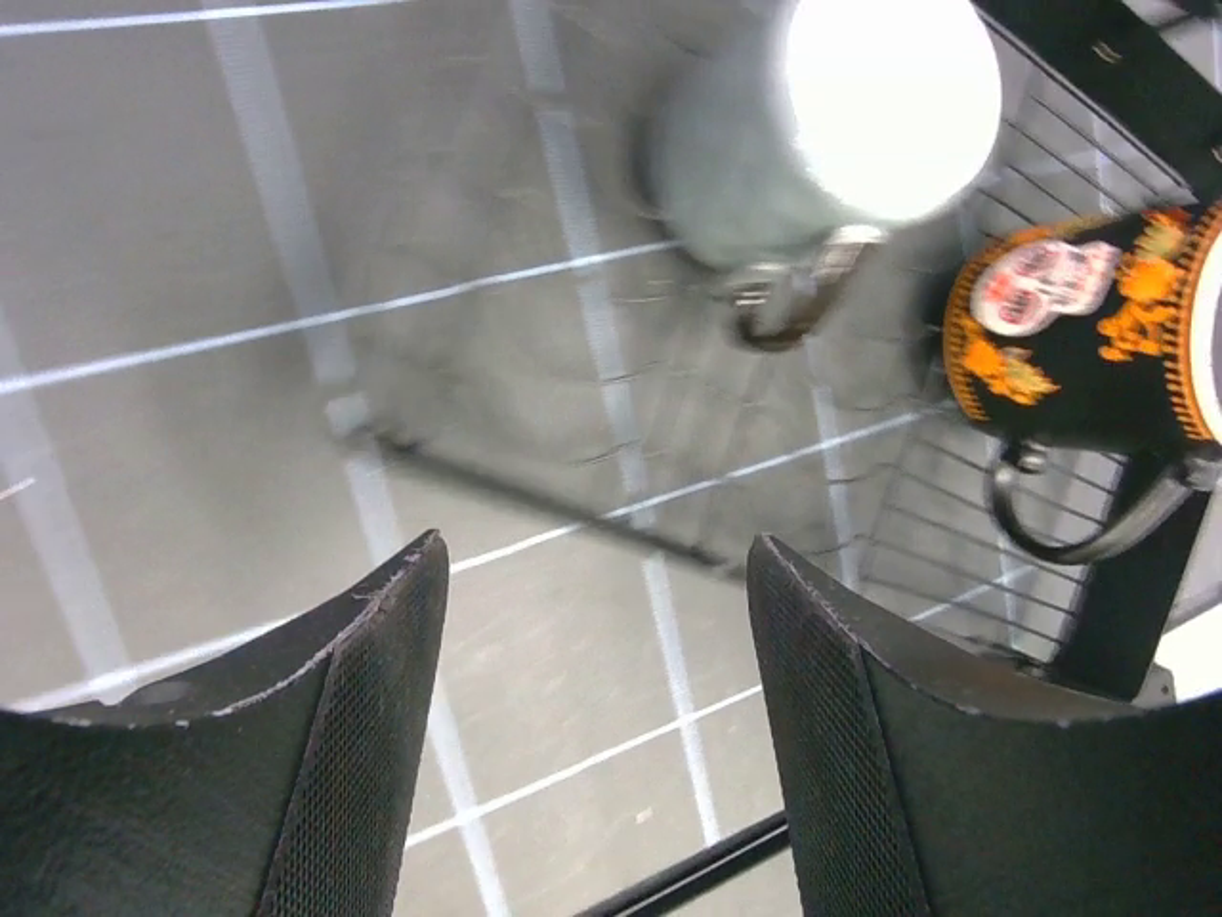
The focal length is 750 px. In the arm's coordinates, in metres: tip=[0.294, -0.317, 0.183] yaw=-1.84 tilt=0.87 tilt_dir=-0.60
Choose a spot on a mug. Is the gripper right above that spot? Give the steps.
Mug: pixel (1079, 329)
Where the gripper would land: (450, 481)
Error right in the image: about 0.229 m
Error up in the image: about 0.061 m
Image right, in the arm's axes = (cos(yaw), sin(yaw)) = (cos(-1.84), sin(-1.84)) = (-0.266, -0.964)
Image up, in the arm's axes = (-sin(yaw), cos(yaw)) = (0.964, -0.266)
Move = error right * image right + error up * image up = 0.229 * (-0.266, -0.964) + 0.061 * (0.964, -0.266) = (-0.002, -0.237) m
Goal = tip + move = (0.294, -0.317) + (-0.002, -0.237) = (0.292, -0.554) m
Distance to move = sqrt((-0.002)^2 + (-0.237)^2) = 0.237 m
Lined up (within 0.02 m)? 0.237 >= 0.02, so no
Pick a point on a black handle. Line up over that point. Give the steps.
Black handle: pixel (1020, 459)
Where the gripper would land: (450, 481)
Error right in the image: about 0.256 m
Error up in the image: about 0.006 m
Image right, in the arm's axes = (cos(yaw), sin(yaw)) = (cos(-1.84), sin(-1.84)) = (-0.266, -0.964)
Image up, in the arm's axes = (-sin(yaw), cos(yaw)) = (0.964, -0.266)
Move = error right * image right + error up * image up = 0.256 * (-0.266, -0.964) + 0.006 * (0.964, -0.266) = (-0.062, -0.248) m
Goal = tip + move = (0.294, -0.317) + (-0.062, -0.248) = (0.232, -0.565) m
Distance to move = sqrt((-0.062)^2 + (-0.248)^2) = 0.256 m
Lined up before the move (within 0.02 m)? 0.256 >= 0.02, so no
